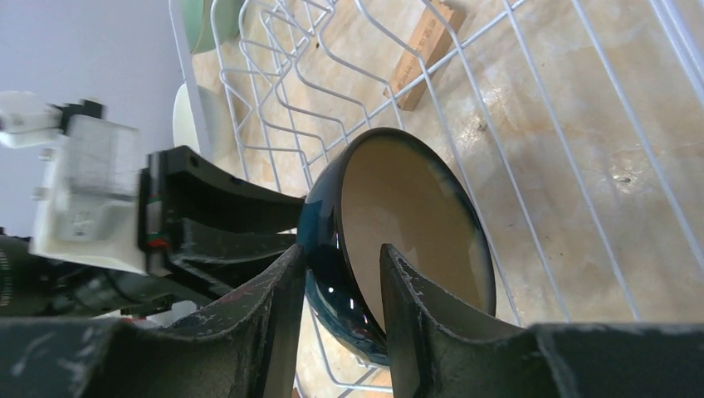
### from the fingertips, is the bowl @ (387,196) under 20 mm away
No

